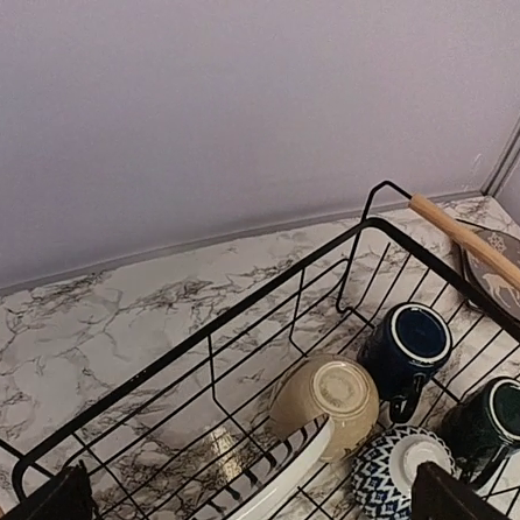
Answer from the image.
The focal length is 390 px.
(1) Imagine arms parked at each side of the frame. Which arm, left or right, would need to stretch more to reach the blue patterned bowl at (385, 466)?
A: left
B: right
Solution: A
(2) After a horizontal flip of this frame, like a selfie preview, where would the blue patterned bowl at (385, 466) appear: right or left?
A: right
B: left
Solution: B
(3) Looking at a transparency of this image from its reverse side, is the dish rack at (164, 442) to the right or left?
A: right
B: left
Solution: A
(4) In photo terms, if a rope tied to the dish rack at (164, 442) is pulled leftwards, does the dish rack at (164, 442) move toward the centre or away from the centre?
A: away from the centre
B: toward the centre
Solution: A
